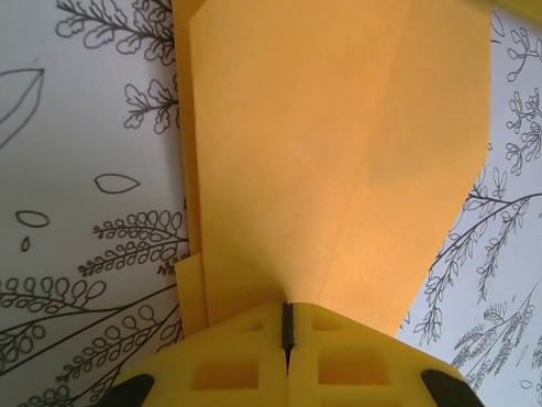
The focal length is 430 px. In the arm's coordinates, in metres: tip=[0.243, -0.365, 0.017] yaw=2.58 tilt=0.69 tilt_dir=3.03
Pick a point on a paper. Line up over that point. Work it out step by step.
Paper: pixel (336, 48)
Spot straight below the gripper: (279, 319)
Gap right in the picture ≈ 0.015 m
Gap up in the picture ≈ 0.059 m
Picture right, in the arm's axes = (cos(yaw), sin(yaw)) = (cos(2.58), sin(2.58)) = (-0.846, 0.533)
Picture up, in the arm's axes = (-sin(yaw), cos(yaw)) = (-0.533, -0.846)
Move = gap right · picture right + gap up · picture up = 0.015 · (-0.846, 0.533) + 0.059 · (-0.533, -0.846) = (-0.044, -0.042) m
Target = tip + move = (0.243, -0.365) + (-0.044, -0.042) = (0.199, -0.407) m
Length of the move = √((-0.044)² + (-0.042)²) = 0.061 m
Lined up before the move (within 0.02 m)? 0.061 ≥ 0.02, so no
